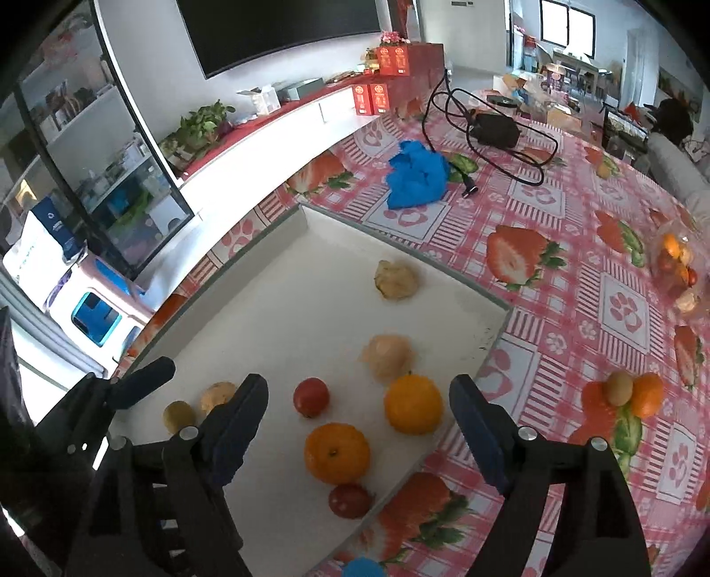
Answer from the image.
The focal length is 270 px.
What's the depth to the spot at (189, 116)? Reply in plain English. From the viewpoint of this photo, the spot at (189, 116) is 43.2 inches away.
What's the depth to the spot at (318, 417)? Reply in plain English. From the viewpoint of this photo, the spot at (318, 417) is 6.7 inches away.
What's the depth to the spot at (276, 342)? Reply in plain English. From the viewpoint of this photo, the spot at (276, 342) is 8.1 inches away.
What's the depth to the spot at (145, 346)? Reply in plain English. From the viewpoint of this photo, the spot at (145, 346) is 7.1 inches away.
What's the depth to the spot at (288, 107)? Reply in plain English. From the viewpoint of this photo, the spot at (288, 107) is 54.9 inches away.
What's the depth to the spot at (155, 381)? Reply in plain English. From the viewpoint of this photo, the spot at (155, 381) is 5.5 inches away.
